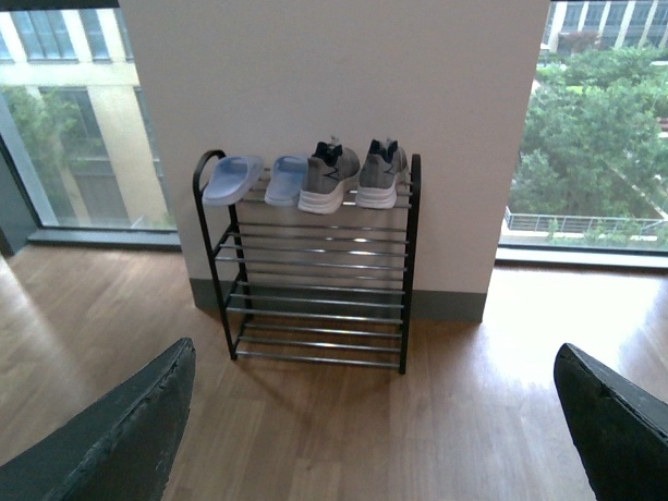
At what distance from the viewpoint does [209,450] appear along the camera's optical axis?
3.151 feet

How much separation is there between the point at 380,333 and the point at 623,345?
0.687 metres

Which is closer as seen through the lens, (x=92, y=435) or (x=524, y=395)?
(x=92, y=435)

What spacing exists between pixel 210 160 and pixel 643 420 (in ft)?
3.575

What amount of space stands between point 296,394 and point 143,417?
1.056 metres

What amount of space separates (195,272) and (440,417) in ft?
2.640

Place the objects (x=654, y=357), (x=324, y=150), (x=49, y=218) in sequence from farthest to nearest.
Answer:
(x=49, y=218)
(x=654, y=357)
(x=324, y=150)

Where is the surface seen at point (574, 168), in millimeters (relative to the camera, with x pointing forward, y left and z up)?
(1424, -800, 273)

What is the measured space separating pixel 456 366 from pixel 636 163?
91.9cm

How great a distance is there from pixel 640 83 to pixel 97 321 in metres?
1.810

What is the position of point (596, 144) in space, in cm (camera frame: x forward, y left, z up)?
(137.2, -84.2, 34.1)

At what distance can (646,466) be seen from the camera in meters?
0.072

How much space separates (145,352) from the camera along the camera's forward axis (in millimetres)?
1270

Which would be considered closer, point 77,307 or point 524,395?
point 524,395

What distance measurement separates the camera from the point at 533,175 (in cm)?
145.8

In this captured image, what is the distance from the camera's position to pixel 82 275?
160.3 cm

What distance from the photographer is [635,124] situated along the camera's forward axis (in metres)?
1.322

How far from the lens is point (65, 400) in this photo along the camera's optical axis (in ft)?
3.687

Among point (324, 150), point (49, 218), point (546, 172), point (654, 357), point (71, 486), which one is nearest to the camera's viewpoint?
point (71, 486)

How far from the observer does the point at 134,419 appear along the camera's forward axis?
0.245 ft

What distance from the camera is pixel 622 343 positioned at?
1205mm

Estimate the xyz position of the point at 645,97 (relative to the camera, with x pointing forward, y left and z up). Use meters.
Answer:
(1.277, -0.932, 0.458)

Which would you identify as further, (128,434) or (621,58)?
(621,58)
